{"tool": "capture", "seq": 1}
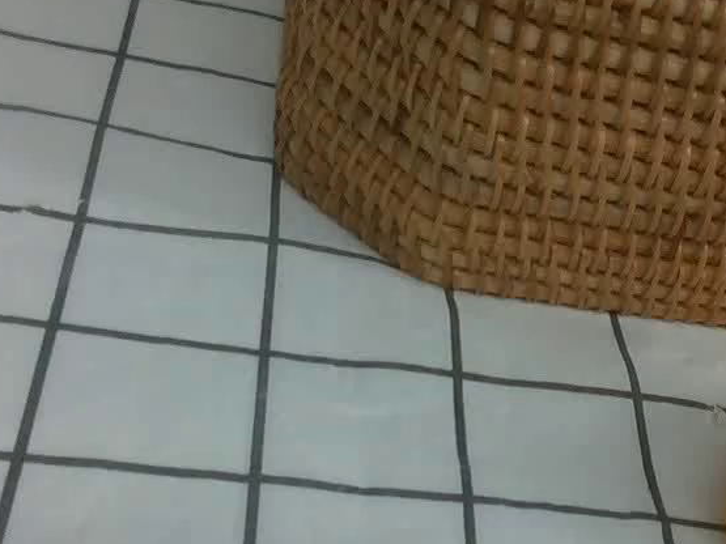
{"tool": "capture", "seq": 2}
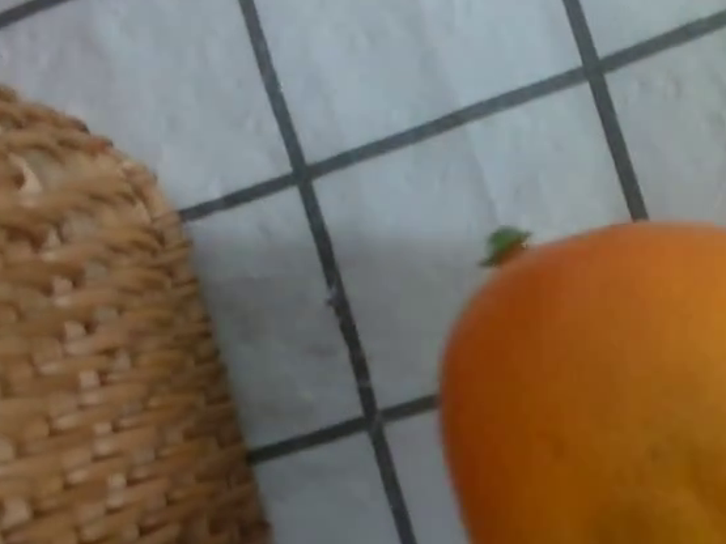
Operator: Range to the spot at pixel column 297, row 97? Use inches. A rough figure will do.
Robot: 8 in
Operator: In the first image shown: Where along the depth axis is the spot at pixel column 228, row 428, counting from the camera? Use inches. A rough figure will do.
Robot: 11 in
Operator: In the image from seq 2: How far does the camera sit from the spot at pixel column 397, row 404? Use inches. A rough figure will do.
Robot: 7 in
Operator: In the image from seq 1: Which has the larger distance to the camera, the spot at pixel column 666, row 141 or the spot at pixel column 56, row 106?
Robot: the spot at pixel column 56, row 106
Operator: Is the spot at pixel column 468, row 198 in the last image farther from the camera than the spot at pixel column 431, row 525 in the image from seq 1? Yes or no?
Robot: no
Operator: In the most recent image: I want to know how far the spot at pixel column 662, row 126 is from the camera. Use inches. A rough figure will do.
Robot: 7 in
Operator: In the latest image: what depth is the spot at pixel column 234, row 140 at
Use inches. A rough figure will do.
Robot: 8 in
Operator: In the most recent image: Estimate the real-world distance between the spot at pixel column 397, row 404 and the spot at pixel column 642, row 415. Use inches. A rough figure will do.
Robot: 3 in
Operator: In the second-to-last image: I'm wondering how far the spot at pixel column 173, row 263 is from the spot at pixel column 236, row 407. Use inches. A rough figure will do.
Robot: 2 in
